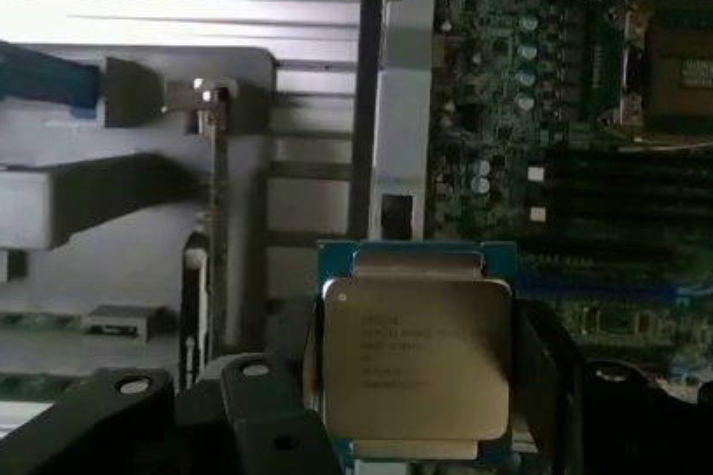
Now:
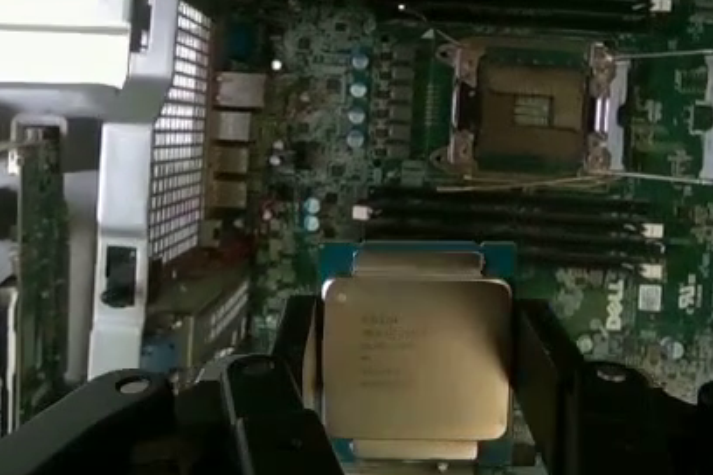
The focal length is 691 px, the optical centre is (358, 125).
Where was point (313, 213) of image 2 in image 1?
[483, 175]
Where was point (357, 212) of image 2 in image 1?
[532, 173]
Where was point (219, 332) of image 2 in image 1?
hidden
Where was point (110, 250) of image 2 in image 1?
[385, 198]
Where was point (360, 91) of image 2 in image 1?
[532, 53]
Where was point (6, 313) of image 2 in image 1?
[198, 274]
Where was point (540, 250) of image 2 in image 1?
[706, 211]
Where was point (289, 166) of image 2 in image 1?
[457, 128]
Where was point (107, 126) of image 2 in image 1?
[384, 73]
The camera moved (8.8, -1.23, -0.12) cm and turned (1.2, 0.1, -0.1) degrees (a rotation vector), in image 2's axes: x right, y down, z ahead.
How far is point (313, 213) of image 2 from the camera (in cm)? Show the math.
In image 1: (483, 175)
Lens distortion: small
Without the rotation = (483, 175) rotated by (-1.2, -0.1, 0.1) degrees = (482, 190)
Shift in x = 482 - 313 = 169 px
Pixels from centre = 482 - 358 = 124 px
Depth = (focal length * move right - pixels from centre * move ahead) / shift = (691 * 8.8 - 124 * (-0.12)) / 169 = (6080.8 - (-14.88)) / 169 = 6095.68 / 169 = 36.1 cm
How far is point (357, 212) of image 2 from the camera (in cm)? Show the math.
In image 1: (532, 173)
Lens distortion: small
Without the rotation = (532, 173) rotated by (-1.2, -0.1, 0.1) degrees = (531, 188)
Shift in x = 531 - 357 = 174 px
Pixels from centre = 531 - 358 = 173 px
Depth = (focal length * move right - pixels from centre * move ahead) / shift = (691 * 8.8 - 173 * (-0.12)) / 174 = (6080.8 - (-20.76)) / 174 = 6101.56 / 174 = 35.1 cm
